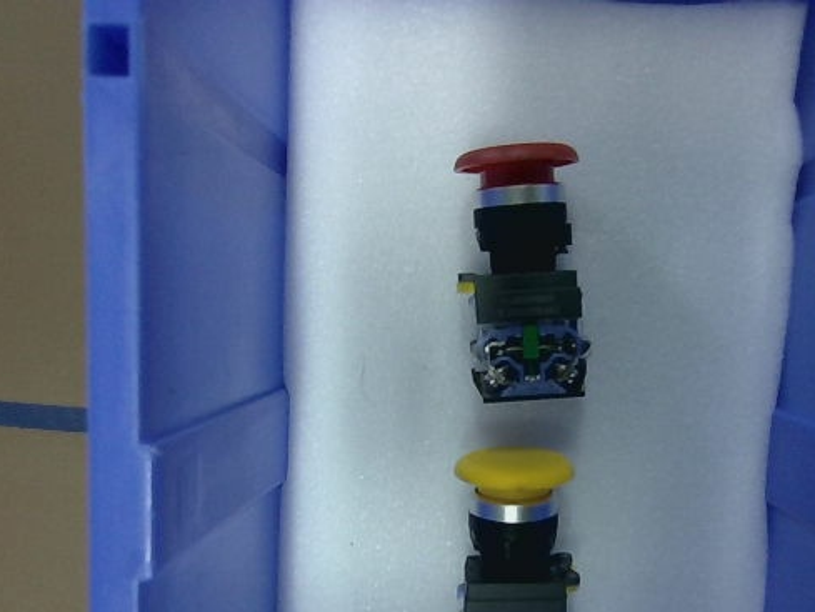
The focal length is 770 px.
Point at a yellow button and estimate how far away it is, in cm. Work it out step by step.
Location: (505, 474)
Endpoints: (457, 475), (572, 475)
Size in the image = 572 − 457 = 115 px
Actual size ≈ 3.6 cm
Depth = focal length × actual size / size in the image = 770 × 3.6 / 115 = 24.1 cm
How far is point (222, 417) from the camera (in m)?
0.21
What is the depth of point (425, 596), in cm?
27.7
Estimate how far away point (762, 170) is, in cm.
25.9
